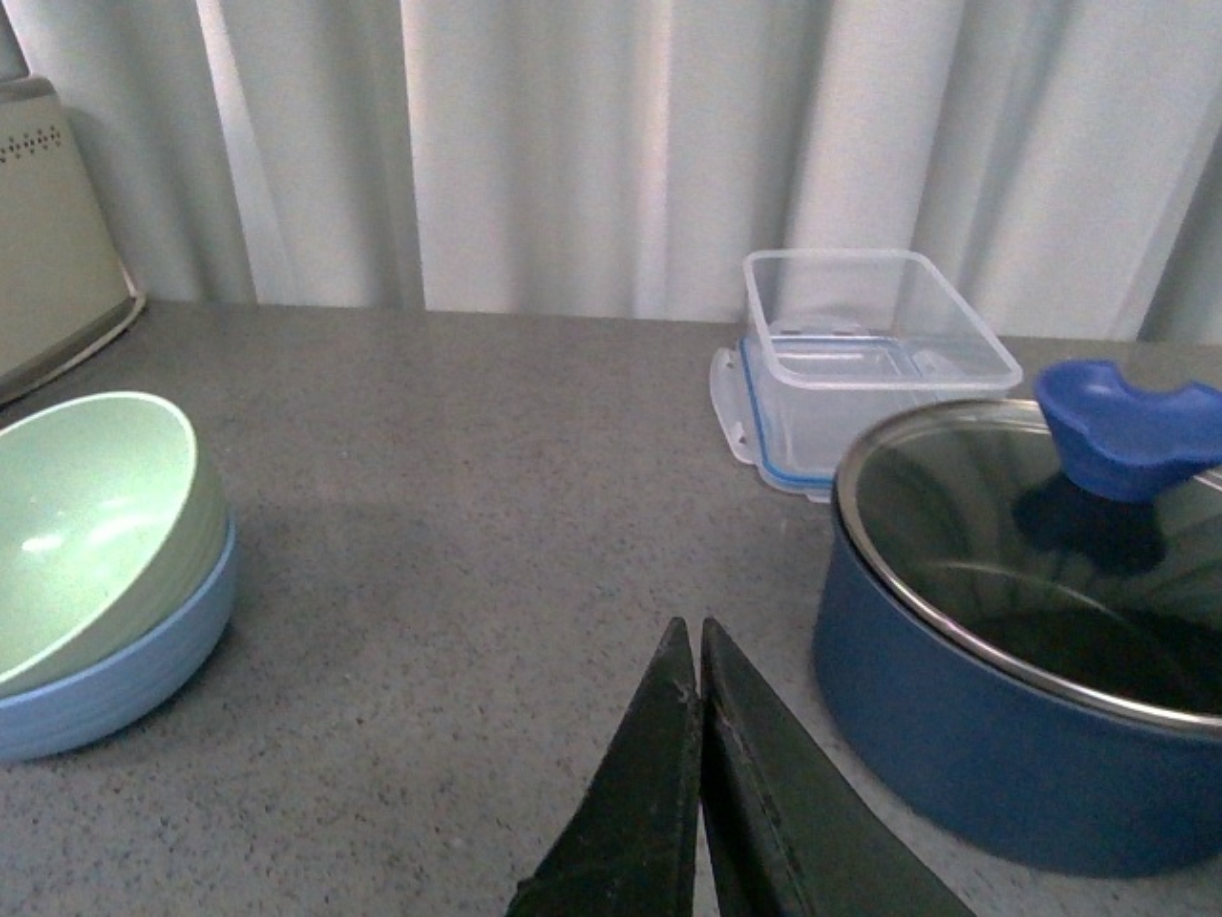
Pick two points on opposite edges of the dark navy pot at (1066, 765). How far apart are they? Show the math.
True size ~ 17.0 cm
Edge pixels: (1017, 404), (1017, 860)
Apparent size = 860 - 404 = 456 px
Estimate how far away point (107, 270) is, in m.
0.580
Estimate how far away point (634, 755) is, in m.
0.074
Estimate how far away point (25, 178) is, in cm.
50.2
